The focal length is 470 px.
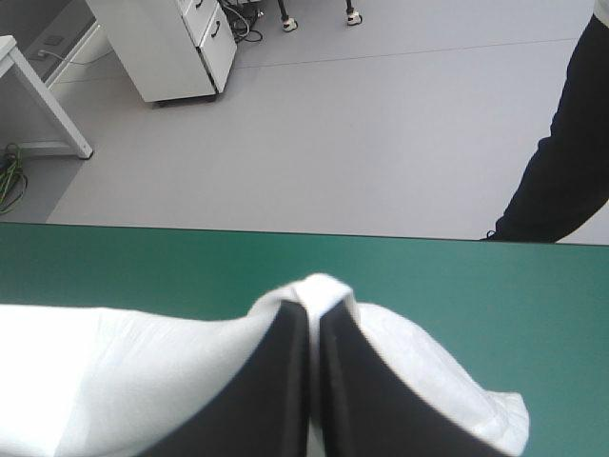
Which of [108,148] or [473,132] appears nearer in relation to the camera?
[473,132]

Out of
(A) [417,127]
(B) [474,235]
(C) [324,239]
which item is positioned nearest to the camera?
(C) [324,239]

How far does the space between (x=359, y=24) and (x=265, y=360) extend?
2333 millimetres

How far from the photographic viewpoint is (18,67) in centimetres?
176.2

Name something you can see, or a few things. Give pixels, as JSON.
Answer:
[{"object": "T-shirt", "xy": [115, 382]}]

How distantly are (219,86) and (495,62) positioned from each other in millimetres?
1125

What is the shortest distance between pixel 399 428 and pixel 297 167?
1.652m

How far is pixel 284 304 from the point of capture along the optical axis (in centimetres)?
11.3

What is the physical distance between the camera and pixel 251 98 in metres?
2.046

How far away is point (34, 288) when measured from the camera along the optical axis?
0.645 metres

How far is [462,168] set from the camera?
1.528 metres

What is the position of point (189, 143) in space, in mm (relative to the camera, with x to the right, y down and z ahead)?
(-472, -261, 1950)

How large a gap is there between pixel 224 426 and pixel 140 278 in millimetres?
590

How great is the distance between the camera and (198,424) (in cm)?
6.7

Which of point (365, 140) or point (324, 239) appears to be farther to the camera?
point (365, 140)

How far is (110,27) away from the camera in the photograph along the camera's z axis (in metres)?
1.907

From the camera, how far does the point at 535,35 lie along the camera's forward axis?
74.00 inches

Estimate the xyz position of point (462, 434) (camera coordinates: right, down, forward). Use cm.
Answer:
(2.1, 3.1, 6.4)
